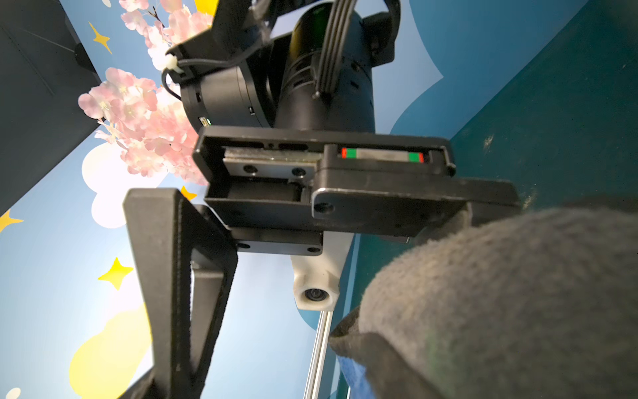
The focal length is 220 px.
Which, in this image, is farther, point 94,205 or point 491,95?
point 94,205

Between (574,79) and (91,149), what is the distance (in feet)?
3.461

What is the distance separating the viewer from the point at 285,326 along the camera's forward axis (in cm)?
60.6

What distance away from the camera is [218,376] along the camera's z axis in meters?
0.083

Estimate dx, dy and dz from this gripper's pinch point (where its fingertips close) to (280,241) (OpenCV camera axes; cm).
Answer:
(-1.5, -4.0, 0.1)

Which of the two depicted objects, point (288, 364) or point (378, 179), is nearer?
point (378, 179)

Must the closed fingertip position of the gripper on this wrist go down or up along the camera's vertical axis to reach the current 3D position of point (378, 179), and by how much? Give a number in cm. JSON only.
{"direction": "up", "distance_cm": 6.1}

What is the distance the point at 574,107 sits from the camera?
0.860ft

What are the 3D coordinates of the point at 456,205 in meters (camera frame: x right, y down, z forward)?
(0.043, -0.003, 0.068)

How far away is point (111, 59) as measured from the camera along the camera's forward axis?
21.63 inches

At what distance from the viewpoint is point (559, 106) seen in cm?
27.9

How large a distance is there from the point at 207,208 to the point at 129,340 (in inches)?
24.77

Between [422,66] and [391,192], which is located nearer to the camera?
[391,192]

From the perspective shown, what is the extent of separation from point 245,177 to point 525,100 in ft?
1.435

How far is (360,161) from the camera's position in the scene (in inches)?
2.76

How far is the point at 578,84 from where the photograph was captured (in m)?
0.266

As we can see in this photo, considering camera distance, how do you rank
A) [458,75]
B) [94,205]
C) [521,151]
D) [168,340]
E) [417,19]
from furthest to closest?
[94,205]
[458,75]
[417,19]
[521,151]
[168,340]

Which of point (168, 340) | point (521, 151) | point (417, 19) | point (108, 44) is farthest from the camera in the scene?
point (108, 44)

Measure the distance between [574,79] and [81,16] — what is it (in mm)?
882

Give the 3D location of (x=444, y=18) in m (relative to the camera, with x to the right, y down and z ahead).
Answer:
(0.206, -0.294, 0.354)

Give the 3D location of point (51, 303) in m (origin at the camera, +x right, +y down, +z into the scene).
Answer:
(-0.594, 0.179, 0.499)

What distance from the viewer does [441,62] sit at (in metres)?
0.397

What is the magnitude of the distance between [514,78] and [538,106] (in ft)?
0.289

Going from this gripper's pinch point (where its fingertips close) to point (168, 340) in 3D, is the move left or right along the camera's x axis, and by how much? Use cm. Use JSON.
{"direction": "left", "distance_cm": 3.9}

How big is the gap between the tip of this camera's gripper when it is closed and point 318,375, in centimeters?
54.4

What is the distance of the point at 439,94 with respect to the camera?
1.434 feet

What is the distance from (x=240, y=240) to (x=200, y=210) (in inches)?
0.95
